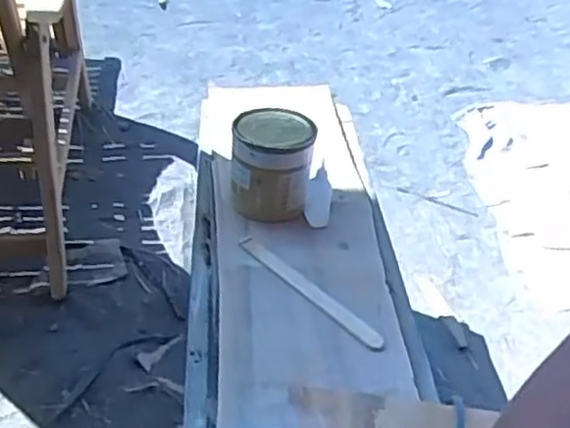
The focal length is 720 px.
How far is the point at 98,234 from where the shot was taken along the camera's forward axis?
4.775 feet

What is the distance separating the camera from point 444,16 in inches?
88.58

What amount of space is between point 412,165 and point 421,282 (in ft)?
1.220

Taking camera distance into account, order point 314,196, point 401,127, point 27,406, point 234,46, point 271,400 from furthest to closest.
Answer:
point 234,46, point 401,127, point 27,406, point 314,196, point 271,400

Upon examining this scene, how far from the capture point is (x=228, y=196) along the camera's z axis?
91.4 centimetres

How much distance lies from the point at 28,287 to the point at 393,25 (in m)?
1.386

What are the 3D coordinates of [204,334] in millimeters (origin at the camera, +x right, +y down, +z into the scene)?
(-85, 127, 753)

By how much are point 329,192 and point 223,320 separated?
0.217 metres

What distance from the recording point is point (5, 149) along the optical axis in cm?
134.1

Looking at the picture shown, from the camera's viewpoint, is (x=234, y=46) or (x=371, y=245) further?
(x=234, y=46)

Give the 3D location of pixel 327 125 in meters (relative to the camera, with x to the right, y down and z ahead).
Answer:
(0.063, -0.133, 1.076)

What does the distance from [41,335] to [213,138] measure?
0.518 meters

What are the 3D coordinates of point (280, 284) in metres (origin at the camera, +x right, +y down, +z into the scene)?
(-0.006, 0.079, 0.806)

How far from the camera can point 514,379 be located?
1.271 m

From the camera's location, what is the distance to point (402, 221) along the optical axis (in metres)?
1.553

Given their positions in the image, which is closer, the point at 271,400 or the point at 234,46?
the point at 271,400

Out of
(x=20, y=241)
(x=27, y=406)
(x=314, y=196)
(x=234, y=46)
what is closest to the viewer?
(x=314, y=196)

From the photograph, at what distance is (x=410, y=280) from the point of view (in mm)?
1423

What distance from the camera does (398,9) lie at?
226.9cm

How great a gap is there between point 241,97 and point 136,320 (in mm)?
455

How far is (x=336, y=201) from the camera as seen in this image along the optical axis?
920 millimetres

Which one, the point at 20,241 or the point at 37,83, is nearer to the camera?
the point at 37,83

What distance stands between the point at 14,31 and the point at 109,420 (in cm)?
63.3
